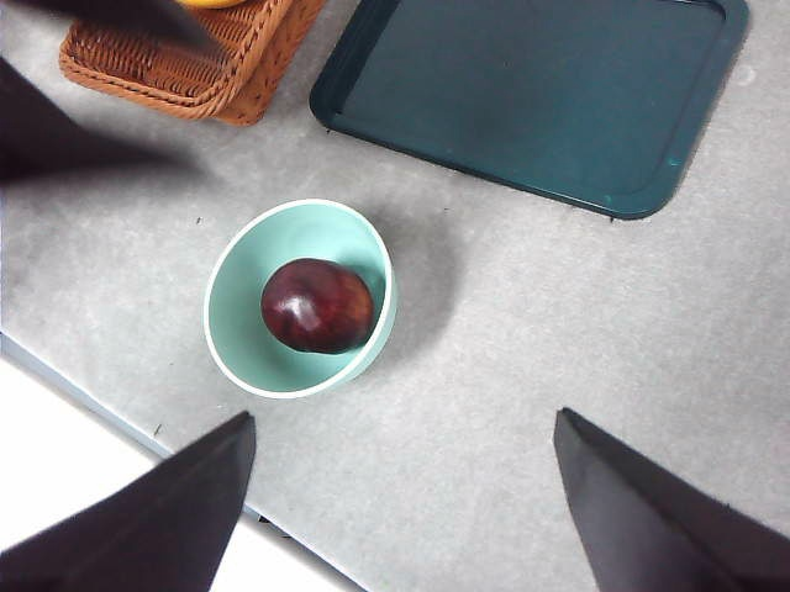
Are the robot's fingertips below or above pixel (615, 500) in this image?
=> above
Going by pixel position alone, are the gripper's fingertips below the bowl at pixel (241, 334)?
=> yes
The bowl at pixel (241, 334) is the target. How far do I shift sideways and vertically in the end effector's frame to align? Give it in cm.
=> 10.3 cm to the left, 7.7 cm down
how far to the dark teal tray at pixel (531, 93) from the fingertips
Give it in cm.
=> 31.1 cm
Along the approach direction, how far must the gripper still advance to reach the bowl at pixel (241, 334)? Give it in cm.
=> 21.1 cm
